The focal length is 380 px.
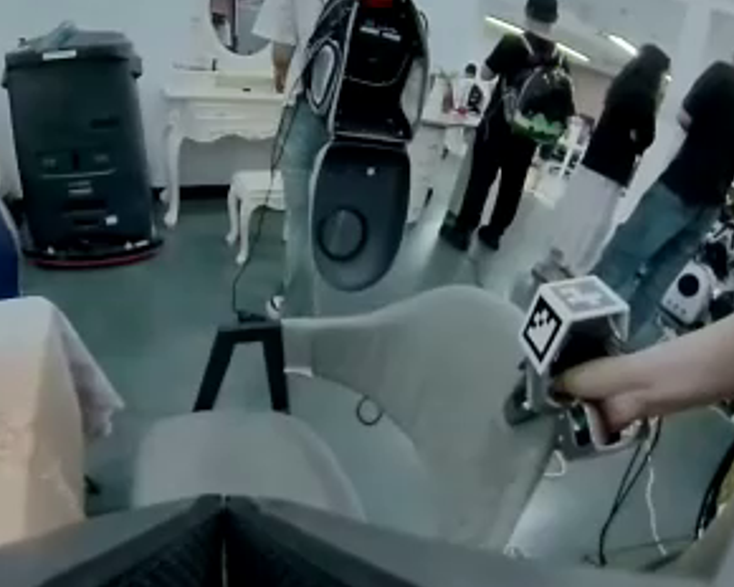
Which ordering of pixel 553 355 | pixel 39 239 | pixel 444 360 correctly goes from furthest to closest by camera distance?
pixel 39 239, pixel 444 360, pixel 553 355

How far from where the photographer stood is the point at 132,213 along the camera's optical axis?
153.8 centimetres

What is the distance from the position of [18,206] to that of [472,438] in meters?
2.21

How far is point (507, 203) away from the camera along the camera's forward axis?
2685 mm

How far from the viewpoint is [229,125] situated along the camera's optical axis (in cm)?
188.6

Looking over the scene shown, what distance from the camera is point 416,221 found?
292.2 cm

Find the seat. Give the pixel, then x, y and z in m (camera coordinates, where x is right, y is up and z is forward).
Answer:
[231,471], at (-0.212, -0.305, 0.577)

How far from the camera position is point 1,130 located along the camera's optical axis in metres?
1.38

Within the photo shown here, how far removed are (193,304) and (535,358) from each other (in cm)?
143.5

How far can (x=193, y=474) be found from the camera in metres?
0.55

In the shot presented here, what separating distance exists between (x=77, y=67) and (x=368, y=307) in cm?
165.3

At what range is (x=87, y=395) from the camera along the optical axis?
608mm

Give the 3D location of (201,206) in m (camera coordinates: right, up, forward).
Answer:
(-1.033, 0.584, 2.268)

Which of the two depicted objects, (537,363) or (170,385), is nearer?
(537,363)

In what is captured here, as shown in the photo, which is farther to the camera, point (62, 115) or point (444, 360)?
point (62, 115)

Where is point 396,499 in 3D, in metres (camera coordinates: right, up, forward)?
(0.118, -0.615, 1.109)

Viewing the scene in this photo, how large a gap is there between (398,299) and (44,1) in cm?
246.6

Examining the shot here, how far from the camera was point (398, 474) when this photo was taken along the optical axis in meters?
1.18
